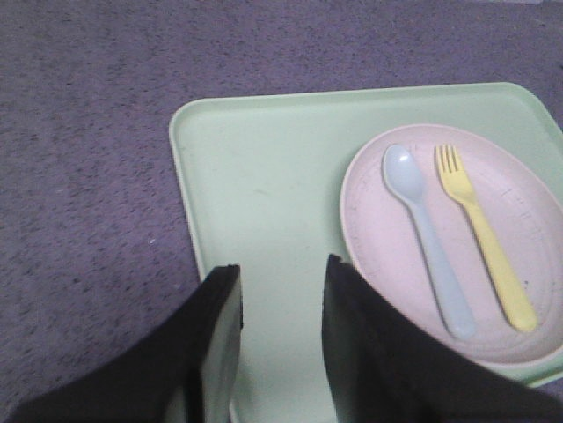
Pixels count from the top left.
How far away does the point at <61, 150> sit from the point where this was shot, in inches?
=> 12 in.
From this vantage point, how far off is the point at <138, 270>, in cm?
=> 28 cm.
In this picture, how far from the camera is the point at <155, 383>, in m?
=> 0.06 m.
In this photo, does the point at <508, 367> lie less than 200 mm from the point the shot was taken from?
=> No.
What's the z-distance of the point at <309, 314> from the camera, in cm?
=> 29 cm.
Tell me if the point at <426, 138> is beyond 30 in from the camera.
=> No.
